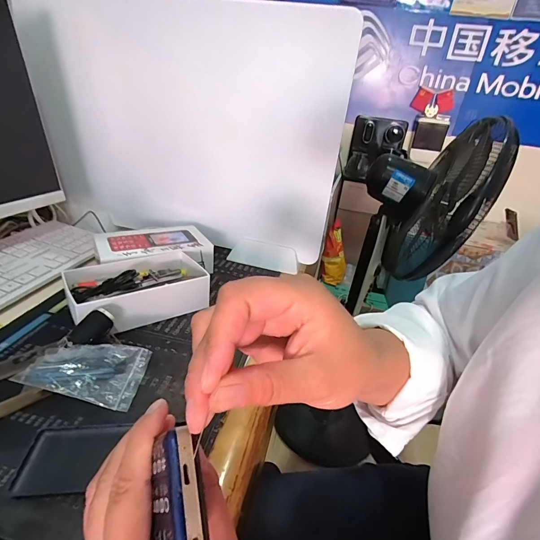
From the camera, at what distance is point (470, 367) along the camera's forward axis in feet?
0.835

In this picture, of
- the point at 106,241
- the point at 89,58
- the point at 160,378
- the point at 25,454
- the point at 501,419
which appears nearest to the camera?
the point at 501,419

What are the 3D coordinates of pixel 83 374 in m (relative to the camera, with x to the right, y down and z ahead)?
(-0.182, 0.102, 0.332)

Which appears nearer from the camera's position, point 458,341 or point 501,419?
point 501,419

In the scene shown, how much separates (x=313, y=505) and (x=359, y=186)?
1.756 m

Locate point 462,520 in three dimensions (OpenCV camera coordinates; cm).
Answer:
(12.4, 16.2, 22.0)

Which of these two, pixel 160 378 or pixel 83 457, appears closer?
pixel 83 457

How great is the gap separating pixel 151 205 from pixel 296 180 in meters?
0.299

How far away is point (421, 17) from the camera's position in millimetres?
1606

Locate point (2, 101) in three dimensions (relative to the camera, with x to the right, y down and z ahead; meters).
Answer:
(-0.539, -0.340, 0.685)

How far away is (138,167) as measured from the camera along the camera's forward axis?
67.2 centimetres

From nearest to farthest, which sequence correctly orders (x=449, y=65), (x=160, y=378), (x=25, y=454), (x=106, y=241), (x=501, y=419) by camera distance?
1. (x=501, y=419)
2. (x=25, y=454)
3. (x=160, y=378)
4. (x=106, y=241)
5. (x=449, y=65)

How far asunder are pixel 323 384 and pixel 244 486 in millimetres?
168

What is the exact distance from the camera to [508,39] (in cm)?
160.9

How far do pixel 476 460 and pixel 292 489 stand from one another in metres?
0.183

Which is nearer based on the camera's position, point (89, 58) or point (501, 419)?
point (501, 419)

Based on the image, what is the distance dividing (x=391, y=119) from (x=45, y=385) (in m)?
2.050

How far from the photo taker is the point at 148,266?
0.505m

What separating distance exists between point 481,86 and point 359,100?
2.119 feet

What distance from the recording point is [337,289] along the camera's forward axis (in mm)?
1628

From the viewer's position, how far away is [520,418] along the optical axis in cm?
20.8

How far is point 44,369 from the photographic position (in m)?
0.327

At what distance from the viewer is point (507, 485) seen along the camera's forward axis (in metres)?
0.202
